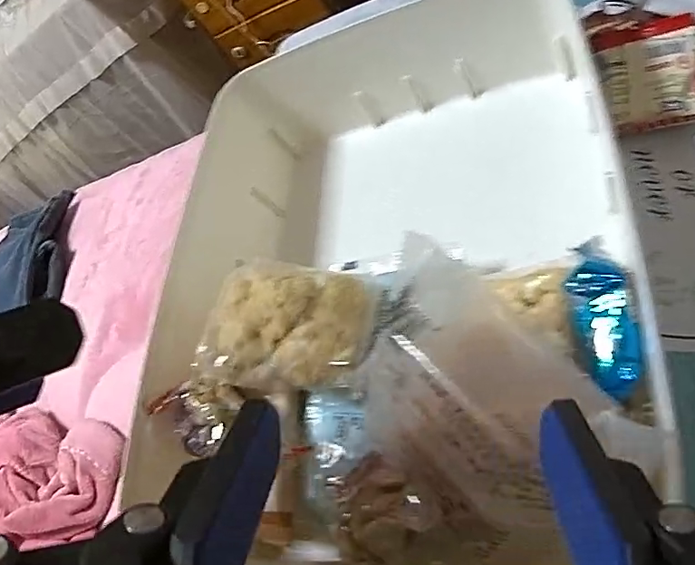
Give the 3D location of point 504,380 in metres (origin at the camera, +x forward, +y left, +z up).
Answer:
(0.176, -0.051, -0.033)

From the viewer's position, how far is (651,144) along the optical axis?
0.917ft

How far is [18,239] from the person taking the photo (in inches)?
34.53

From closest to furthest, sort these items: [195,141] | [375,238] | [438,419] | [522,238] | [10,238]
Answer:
[438,419] < [522,238] < [375,238] < [195,141] < [10,238]

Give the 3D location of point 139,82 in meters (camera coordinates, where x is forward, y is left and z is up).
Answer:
(1.333, 0.561, 0.520)

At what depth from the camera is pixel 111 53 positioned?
1.254 m

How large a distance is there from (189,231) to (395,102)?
0.557 ft

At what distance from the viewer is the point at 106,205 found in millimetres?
870

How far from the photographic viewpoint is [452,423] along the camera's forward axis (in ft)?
0.606

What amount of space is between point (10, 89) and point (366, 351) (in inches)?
64.05

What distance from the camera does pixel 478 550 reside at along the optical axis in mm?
184

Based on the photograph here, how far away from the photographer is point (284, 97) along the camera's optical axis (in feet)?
1.271

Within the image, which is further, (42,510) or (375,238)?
(42,510)

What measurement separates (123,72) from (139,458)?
1.315 meters

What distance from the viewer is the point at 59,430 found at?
2.289ft

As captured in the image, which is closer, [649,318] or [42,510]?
[649,318]

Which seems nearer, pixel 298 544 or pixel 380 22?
pixel 298 544

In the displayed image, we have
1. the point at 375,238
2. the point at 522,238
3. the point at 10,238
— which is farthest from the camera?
the point at 10,238

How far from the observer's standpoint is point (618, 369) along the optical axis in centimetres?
19.4

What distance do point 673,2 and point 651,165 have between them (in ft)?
0.373

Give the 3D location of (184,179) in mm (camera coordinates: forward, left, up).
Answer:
(763, 235, 145)

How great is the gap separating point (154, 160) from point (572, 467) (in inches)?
34.17

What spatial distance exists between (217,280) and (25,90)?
145.4 cm
